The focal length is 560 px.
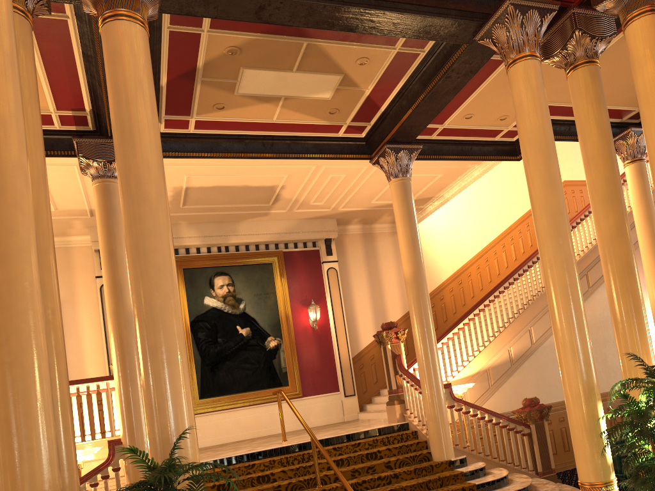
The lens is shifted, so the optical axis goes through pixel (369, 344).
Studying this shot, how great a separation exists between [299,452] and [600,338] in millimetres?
6878

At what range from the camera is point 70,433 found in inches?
154

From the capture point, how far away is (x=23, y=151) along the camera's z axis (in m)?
3.30

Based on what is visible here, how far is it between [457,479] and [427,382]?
1507 mm

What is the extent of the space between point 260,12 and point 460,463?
20.9ft

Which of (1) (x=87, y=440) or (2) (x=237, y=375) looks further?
(2) (x=237, y=375)

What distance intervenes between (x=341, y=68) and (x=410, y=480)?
5.63 metres

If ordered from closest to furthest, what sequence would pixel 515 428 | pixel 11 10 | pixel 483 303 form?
1. pixel 11 10
2. pixel 515 428
3. pixel 483 303

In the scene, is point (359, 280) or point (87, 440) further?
point (359, 280)

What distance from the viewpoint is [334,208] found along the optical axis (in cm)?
1252

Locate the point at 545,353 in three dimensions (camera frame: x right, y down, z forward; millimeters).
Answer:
(3483, 173, 11081)

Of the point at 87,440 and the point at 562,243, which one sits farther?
the point at 87,440

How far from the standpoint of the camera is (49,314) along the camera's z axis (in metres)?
3.91

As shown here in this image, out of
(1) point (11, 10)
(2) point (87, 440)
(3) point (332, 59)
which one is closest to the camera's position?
(1) point (11, 10)

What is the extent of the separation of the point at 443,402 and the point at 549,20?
16.8 feet

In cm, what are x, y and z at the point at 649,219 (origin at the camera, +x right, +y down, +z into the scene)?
(476, -215, 957)

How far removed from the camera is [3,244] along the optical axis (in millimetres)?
3103

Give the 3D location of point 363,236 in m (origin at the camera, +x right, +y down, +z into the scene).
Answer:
(-0.23, -2.73, 14.11)

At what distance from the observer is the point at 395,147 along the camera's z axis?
340 inches

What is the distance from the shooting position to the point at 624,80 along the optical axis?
8461 mm

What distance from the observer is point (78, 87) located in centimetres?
648

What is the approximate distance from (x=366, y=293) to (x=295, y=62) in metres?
7.59

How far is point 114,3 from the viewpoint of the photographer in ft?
14.2
